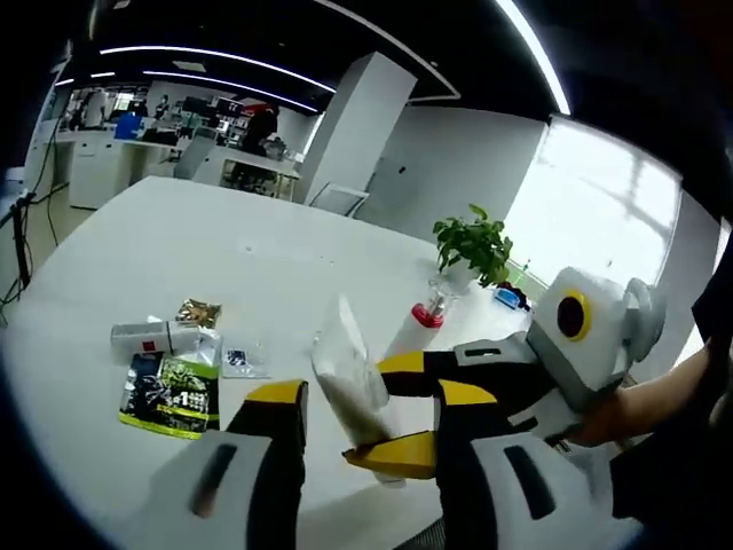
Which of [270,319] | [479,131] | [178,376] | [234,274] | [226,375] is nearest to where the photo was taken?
[178,376]

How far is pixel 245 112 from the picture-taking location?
3.671m

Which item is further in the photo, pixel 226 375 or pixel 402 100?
pixel 402 100

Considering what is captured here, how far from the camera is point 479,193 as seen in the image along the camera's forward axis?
2510 mm

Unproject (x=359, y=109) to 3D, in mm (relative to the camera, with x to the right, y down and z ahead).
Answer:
(-154, -1984, 2426)

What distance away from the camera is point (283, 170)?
2.362 m

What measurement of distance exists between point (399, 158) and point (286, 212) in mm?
3117

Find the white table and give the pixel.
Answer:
(150, 241)

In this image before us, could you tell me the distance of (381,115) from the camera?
2.600 m

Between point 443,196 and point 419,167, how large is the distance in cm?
65.7

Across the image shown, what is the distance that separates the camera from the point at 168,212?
0.481 m

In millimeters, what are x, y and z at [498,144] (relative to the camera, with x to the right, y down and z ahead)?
(1517, -1547, 2305)

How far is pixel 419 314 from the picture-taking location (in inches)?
11.72

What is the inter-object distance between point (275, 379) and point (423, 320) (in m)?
0.200

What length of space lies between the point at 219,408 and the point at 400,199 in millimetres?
3494

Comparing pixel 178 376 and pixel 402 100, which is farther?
pixel 402 100

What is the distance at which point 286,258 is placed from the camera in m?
0.565

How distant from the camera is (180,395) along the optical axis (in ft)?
0.561
